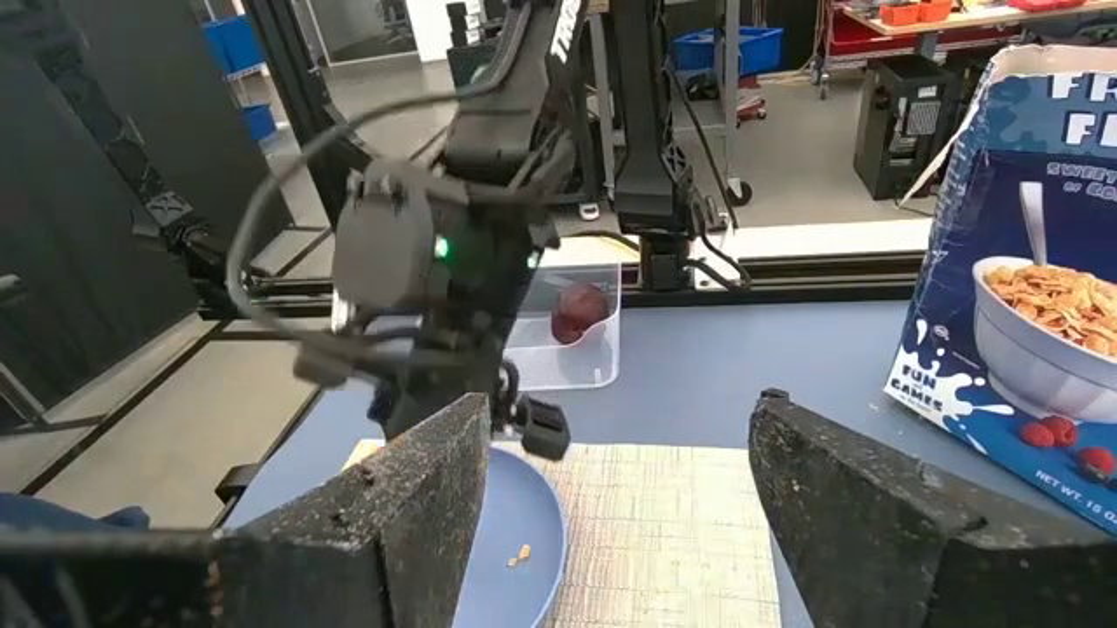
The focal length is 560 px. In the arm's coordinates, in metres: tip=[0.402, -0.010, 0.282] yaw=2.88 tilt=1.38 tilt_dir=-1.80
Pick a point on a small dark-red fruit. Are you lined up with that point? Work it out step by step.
Small dark-red fruit: pixel (1037, 435)
Spot straight below the gripper: below the picture
Gap right in the picture ≈ 0.272 m
Gap up in the picture ≈ 0.187 m
Picture right, in the arm's axes = (cos(yaw), sin(yaw)) = (cos(2.88), sin(2.88)) = (-0.966, 0.259)
Picture up, in the arm's axes = (-sin(yaw), cos(yaw)) = (-0.259, -0.966)
Move = gap right × picture right + gap up × picture up = 0.272 × (-0.966, 0.259) + 0.187 × (-0.259, -0.966) = (-0.311, -0.110) m
Target = tip + move = (0.402, -0.010) + (-0.311, -0.110) = (0.091, -0.120) m
Distance to move = √((-0.311)² + (-0.110)²) = 0.330 m
Lined up (within 0.02 m)? 0.330 ≥ 0.02, so no
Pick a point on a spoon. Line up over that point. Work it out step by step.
Spoon: pixel (1030, 185)
Spot straight below the gripper: below the picture
Gap right in the picture ≈ 0.263 m
Gap up in the picture ≈ 0.242 m
Picture right, in the arm's axes = (cos(yaw), sin(yaw)) = (cos(2.88), sin(2.88)) = (-0.966, 0.259)
Picture up, in the arm's axes = (-sin(yaw), cos(yaw)) = (-0.259, -0.966)
Move = gap right × picture right + gap up × picture up = 0.263 × (-0.966, 0.259) + 0.242 × (-0.259, -0.966) = (-0.317, -0.166) m
Target = tip + move = (0.402, -0.010) + (-0.317, -0.166) = (0.085, -0.176) m
Distance to move = √((-0.317)² + (-0.166)²) = 0.358 m
Lined up before moving (within 0.02 m)? 0.358 ≥ 0.02, so no
